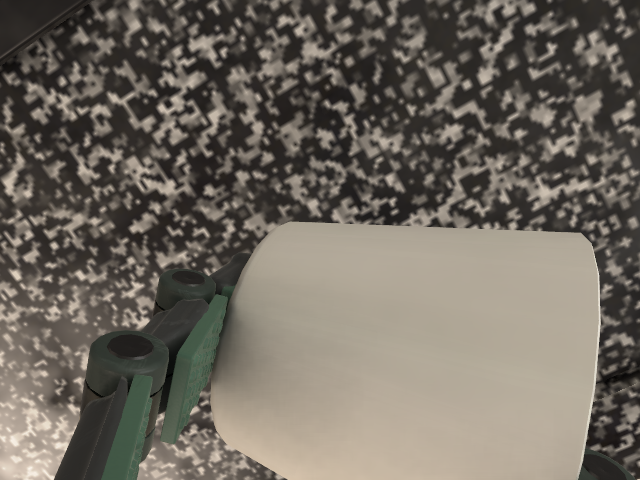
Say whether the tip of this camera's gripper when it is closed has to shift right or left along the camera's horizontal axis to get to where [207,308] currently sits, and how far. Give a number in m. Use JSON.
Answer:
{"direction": "left", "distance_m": 0.034}

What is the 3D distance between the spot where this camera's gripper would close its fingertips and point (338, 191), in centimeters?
12.9

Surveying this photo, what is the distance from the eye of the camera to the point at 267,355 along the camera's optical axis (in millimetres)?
137

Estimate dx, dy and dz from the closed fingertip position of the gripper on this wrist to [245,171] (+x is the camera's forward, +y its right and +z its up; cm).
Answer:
(11.5, -4.6, 6.7)

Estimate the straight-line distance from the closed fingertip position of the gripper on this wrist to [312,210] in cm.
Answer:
12.8

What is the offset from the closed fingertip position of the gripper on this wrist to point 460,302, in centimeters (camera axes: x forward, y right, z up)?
(-4.3, 2.8, 1.5)

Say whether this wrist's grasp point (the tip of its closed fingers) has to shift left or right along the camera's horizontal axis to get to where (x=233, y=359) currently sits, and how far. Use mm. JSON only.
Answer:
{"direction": "left", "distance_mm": 29}

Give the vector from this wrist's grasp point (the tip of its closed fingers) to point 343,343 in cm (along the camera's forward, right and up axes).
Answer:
(-3.9, 0.0, 0.4)

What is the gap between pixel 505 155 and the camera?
27.6cm

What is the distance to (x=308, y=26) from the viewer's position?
26.1 centimetres

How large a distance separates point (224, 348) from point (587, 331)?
3.52 inches

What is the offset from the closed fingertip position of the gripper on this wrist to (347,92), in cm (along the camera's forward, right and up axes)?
(10.0, 0.9, 10.5)

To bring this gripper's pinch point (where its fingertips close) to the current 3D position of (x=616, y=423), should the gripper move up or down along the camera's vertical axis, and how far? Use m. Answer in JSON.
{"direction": "down", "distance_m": 0.079}

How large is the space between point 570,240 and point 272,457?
101mm

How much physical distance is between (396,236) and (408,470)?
0.062 meters

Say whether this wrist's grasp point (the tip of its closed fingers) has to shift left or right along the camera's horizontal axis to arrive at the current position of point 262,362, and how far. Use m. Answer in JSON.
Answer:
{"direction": "left", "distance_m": 0.020}

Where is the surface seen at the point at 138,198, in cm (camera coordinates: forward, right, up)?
(29.1, -10.0, 2.3)

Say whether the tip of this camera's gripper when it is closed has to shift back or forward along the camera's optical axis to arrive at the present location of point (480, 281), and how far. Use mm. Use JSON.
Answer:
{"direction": "back", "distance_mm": 40}

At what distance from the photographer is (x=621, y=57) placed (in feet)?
0.854

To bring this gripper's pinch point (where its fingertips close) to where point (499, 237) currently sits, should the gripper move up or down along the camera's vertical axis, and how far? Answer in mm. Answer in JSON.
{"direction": "up", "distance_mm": 30}
